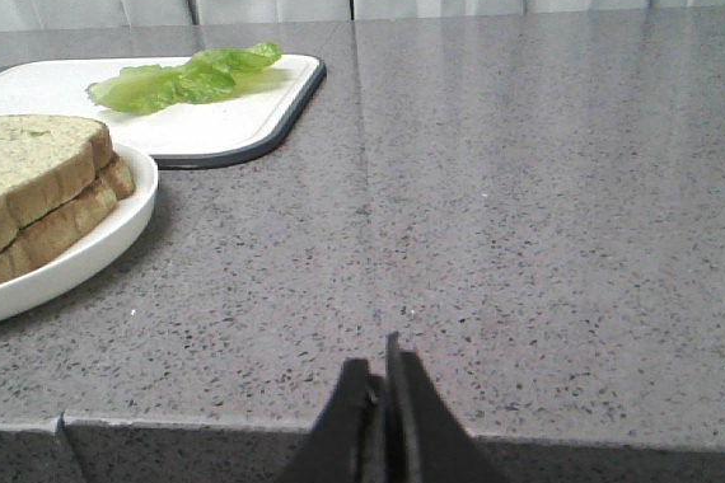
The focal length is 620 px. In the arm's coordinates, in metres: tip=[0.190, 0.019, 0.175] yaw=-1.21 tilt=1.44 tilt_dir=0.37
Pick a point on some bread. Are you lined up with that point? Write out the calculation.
Bread: pixel (48, 178)
Where the gripper would land if lowered straight down: below the image
Error right in the image ≈ -0.156 m
Error up in the image ≈ 0.182 m
Image right, in the arm's axes = (cos(yaw), sin(yaw)) = (cos(-1.21), sin(-1.21)) = (0.353, -0.936)
Image up, in the arm's axes = (-sin(yaw), cos(yaw)) = (0.936, 0.353)
Move = error right × image right + error up × image up = -0.156 × (0.353, -0.936) + 0.182 × (0.936, 0.353) = (0.115, 0.210) m
New position = tip + move = (0.190, 0.019) + (0.115, 0.210) = (0.305, 0.229) m
Length of the move = √(0.115² + 0.210²) = 0.239 m
Lined up (within 0.02 m)? 0.239 ≥ 0.02, so no
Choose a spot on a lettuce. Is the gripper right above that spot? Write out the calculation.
Lettuce: pixel (141, 89)
Where the gripper would land if lowered straight down: below the image
Error right in the image ≈ -0.178 m
Error up in the image ≈ 0.370 m
Image right, in the arm's axes = (cos(yaw), sin(yaw)) = (cos(-1.21), sin(-1.21)) = (0.353, -0.936)
Image up, in the arm's axes = (-sin(yaw), cos(yaw)) = (0.936, 0.353)
Move = error right × image right + error up × image up = -0.178 × (0.353, -0.936) + 0.370 × (0.936, 0.353) = (0.283, 0.297) m
New position = tip + move = (0.190, 0.019) + (0.283, 0.297) = (0.473, 0.316) m
Length of the move = √(0.283² + 0.297²) = 0.410 m
Lined up (within 0.02 m)? 0.410 ≥ 0.02, so no
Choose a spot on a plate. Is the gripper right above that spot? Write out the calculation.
Plate: pixel (0, 301)
Where the gripper would land if lowered straight down: below the image
Error right in the image ≈ -0.156 m
Error up in the image ≈ 0.119 m
Image right, in the arm's axes = (cos(yaw), sin(yaw)) = (cos(-1.21), sin(-1.21)) = (0.353, -0.936)
Image up, in the arm's axes = (-sin(yaw), cos(yaw)) = (0.936, 0.353)
Move = error right × image right + error up × image up = -0.156 × (0.353, -0.936) + 0.119 × (0.936, 0.353) = (0.056, 0.188) m
New position = tip + move = (0.190, 0.019) + (0.056, 0.188) = (0.246, 0.207) m
Length of the move = √(0.056² + 0.188²) = 0.196 m
Lined up (within 0.02 m)? 0.196 ≥ 0.02, so no
